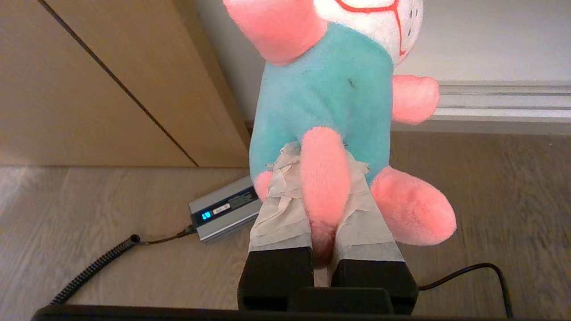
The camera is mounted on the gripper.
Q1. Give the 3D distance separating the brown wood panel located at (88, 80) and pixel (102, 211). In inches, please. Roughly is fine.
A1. 19in.

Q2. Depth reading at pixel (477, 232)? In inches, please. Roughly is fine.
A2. 27in.

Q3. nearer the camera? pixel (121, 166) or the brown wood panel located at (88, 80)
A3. The brown wood panel located at (88, 80).

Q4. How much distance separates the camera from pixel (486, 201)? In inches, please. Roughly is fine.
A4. 28in.

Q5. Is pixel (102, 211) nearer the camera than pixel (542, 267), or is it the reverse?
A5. Pixel (542, 267).

